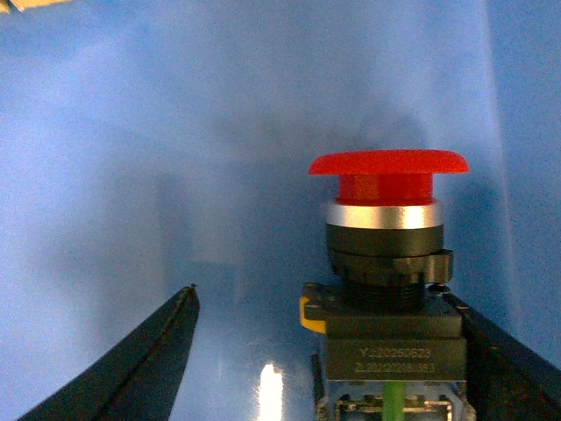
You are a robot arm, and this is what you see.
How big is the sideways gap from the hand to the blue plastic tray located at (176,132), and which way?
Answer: I'd say 4.4 cm left.
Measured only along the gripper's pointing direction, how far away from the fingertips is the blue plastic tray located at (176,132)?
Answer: 3.9 cm from the fingertips.
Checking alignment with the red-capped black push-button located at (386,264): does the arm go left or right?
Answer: Confirmed: right.
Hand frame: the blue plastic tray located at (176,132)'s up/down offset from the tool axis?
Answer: Should be 3.5 cm up.
